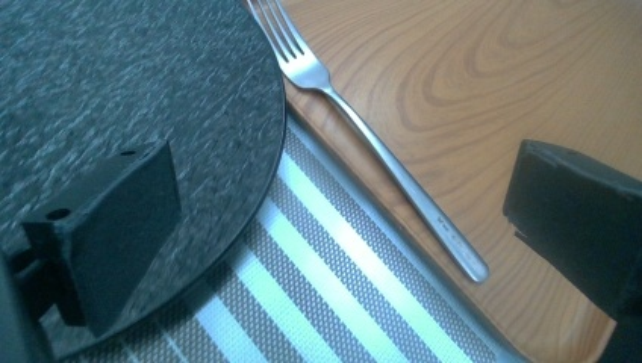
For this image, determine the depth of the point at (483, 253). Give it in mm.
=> Approximately 170 mm.
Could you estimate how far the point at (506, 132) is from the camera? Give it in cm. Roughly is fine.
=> Its depth is about 21 cm.
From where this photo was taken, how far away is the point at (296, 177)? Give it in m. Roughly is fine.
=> That's 0.17 m.
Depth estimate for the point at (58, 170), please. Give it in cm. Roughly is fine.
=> Maybe 13 cm.
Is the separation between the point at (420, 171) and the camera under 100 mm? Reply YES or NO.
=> NO
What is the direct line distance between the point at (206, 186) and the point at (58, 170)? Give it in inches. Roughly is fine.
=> Somewhere around 2 in.
